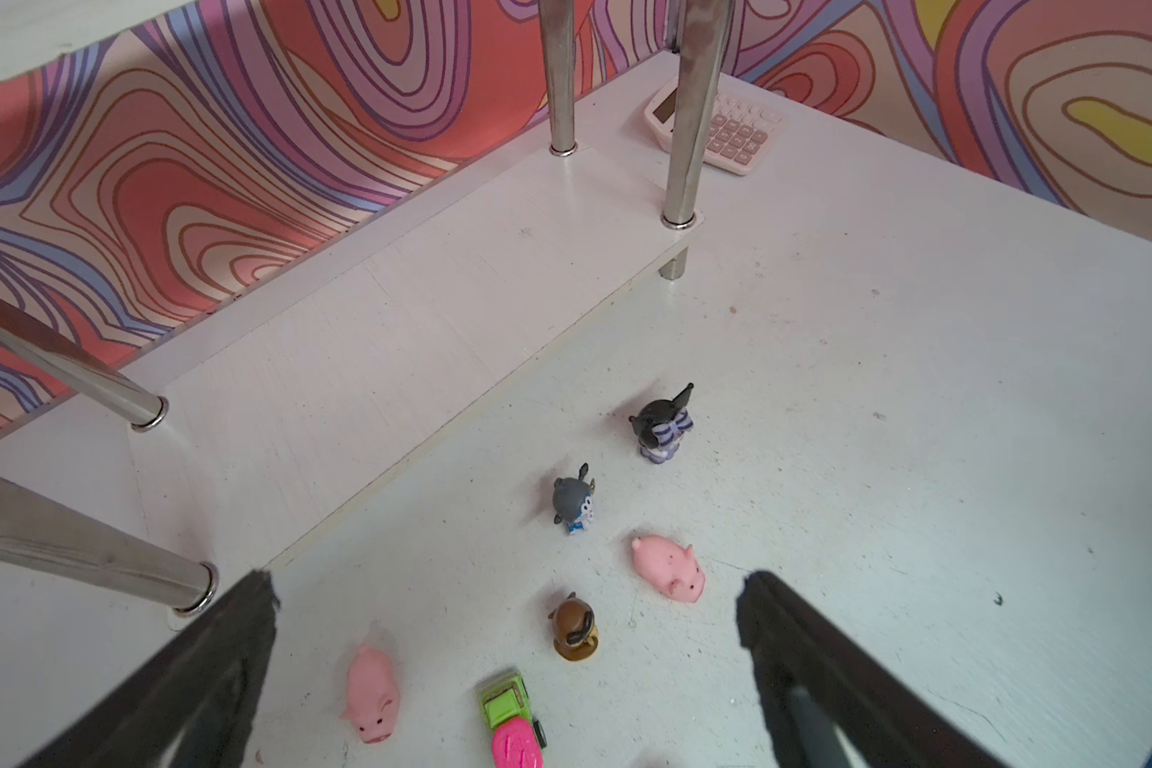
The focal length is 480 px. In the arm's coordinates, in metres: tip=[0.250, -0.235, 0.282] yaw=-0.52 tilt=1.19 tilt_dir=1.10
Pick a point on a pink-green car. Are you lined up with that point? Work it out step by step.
Pink-green car: at (513, 718)
Where the gripper would land if lowered straight down: (559, 720)
Offset right in the picture: about -0.025 m
Offset up in the picture: about -0.002 m
Picture right, in the arm's axes = (cos(yaw), sin(yaw)) = (cos(-0.52), sin(-0.52)) = (0.868, -0.497)
Picture up, in the arm's axes = (-sin(yaw), cos(yaw)) = (0.497, 0.868)
Move = offset right * picture right + offset up * picture up = -0.025 * (0.868, -0.497) + (-0.002) * (0.497, 0.868) = (-0.023, 0.011) m
Goal = tip + move = (0.250, -0.235) + (-0.023, 0.011) = (0.227, -0.224) m
Distance to move = sqrt((-0.023)^2 + 0.011^2) = 0.025 m
Lined up (within 0.02 m)? 0.025 >= 0.02, so no
